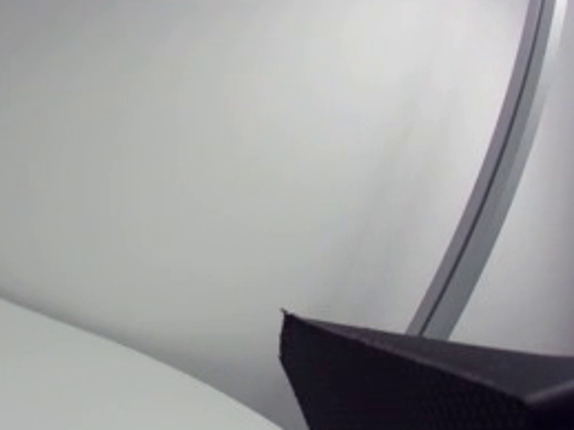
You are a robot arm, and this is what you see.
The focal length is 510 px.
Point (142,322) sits 83 centimetres from the camera.
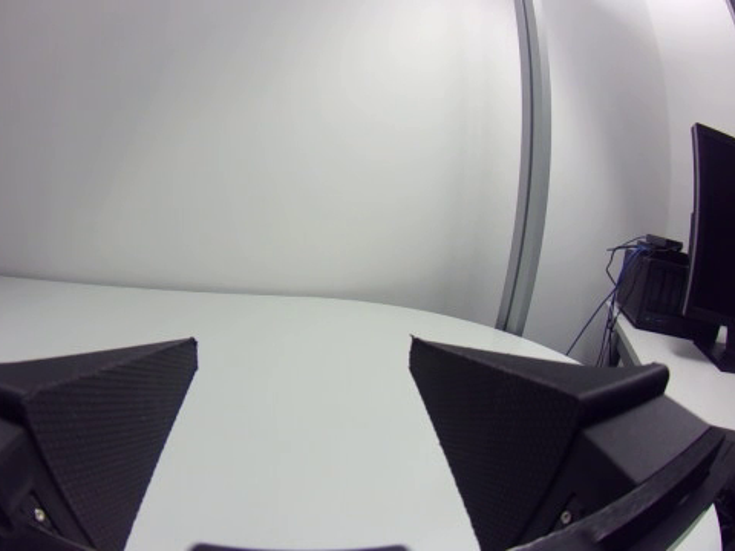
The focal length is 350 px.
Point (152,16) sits 52 centimetres from the camera.
